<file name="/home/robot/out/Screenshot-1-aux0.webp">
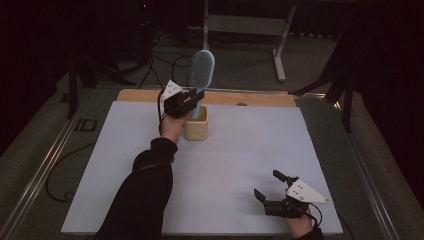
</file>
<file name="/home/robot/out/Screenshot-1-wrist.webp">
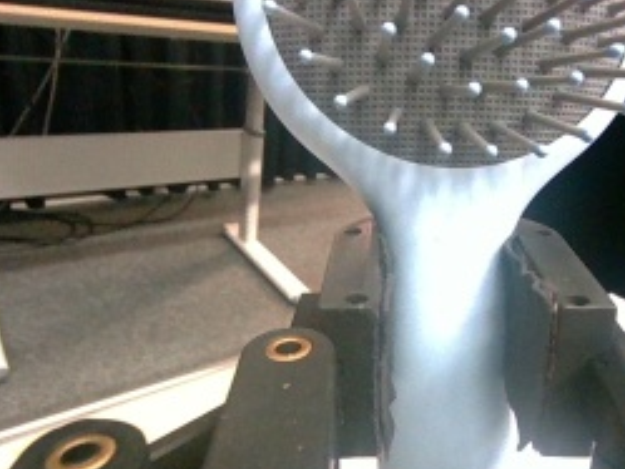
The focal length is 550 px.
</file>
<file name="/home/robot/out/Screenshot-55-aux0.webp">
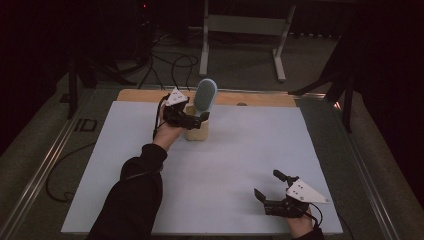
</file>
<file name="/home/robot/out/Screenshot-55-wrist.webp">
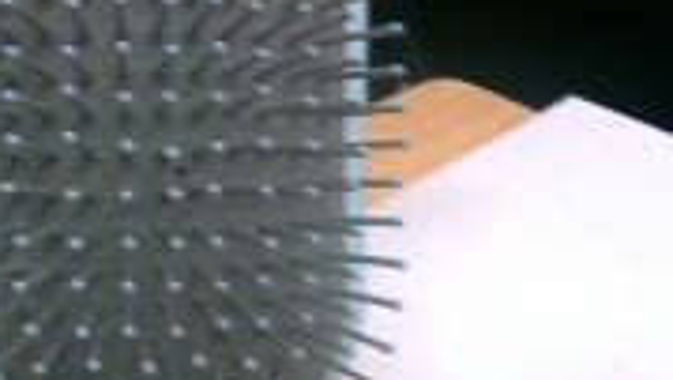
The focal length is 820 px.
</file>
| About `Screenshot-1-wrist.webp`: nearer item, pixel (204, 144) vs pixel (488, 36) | pixel (488, 36) |
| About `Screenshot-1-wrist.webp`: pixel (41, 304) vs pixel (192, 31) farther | pixel (41, 304) |
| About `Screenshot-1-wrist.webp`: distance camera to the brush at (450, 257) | 9 centimeters |
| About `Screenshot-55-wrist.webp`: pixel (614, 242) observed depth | 41 centimeters |
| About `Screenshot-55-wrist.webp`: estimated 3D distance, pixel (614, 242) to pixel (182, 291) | 33 centimeters |
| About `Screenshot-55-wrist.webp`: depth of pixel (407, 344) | 33 centimeters |
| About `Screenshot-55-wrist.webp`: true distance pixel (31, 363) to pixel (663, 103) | 74 centimeters |
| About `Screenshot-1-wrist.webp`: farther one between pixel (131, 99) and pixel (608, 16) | pixel (131, 99) |
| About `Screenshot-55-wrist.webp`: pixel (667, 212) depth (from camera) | 44 centimeters |
